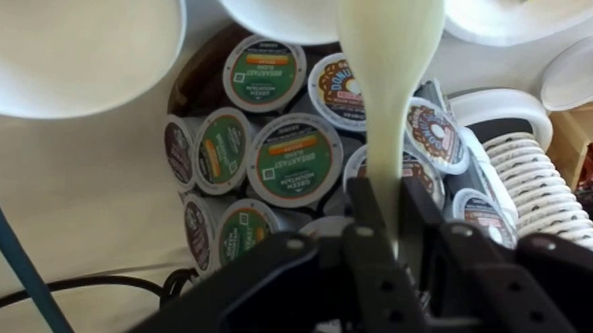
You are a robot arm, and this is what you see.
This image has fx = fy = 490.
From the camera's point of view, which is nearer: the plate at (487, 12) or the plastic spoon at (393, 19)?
Going with the plastic spoon.
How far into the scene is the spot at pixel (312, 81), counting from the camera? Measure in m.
Its depth is about 0.261 meters.
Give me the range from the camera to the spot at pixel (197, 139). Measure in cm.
I'd say 28.8 centimeters.
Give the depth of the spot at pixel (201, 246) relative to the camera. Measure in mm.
Depth: 280 millimeters.
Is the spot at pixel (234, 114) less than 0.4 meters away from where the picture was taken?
yes
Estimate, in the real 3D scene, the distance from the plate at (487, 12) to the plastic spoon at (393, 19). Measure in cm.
Close to 22.1 centimeters.
